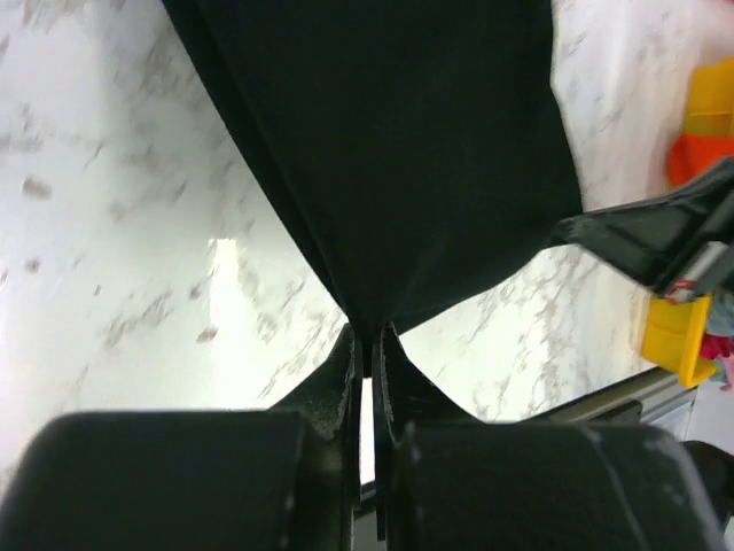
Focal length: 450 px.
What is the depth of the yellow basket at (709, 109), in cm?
49.0
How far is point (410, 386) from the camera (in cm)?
9.1
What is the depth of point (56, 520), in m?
0.030
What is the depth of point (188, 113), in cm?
21.7
